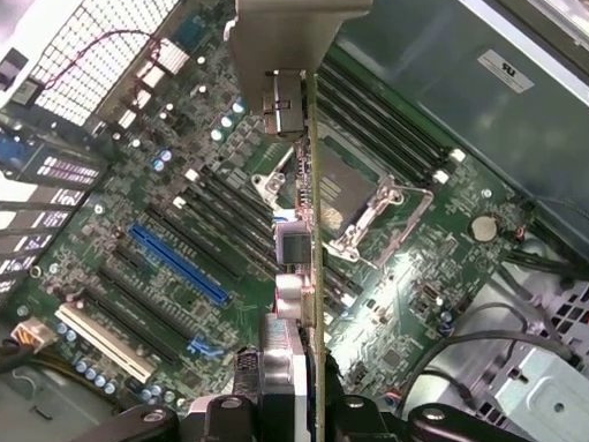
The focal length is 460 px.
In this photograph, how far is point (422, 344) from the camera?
35.7 cm

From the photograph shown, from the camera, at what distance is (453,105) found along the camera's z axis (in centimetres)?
32.0

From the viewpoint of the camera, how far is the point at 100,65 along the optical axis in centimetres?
27.3

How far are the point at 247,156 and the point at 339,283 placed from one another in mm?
120

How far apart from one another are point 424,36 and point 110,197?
0.246 metres

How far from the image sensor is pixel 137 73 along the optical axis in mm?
318

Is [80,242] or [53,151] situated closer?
[53,151]

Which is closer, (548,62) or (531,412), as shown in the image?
(548,62)

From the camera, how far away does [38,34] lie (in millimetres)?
195

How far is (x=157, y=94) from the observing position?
331mm

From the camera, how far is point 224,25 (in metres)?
0.349

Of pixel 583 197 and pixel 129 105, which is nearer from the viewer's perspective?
pixel 583 197

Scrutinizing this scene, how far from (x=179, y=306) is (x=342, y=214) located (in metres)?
0.145

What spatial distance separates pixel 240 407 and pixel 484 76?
0.780 feet

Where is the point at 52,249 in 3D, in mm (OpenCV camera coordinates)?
(-189, 22, 341)

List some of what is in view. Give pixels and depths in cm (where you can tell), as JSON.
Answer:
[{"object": "gpu", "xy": [302, 262]}, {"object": "motherboard", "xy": [415, 284], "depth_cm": 35.7}]

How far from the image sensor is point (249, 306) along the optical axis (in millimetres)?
349

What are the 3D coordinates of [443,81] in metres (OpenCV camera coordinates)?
(0.095, -0.090, 0.300)
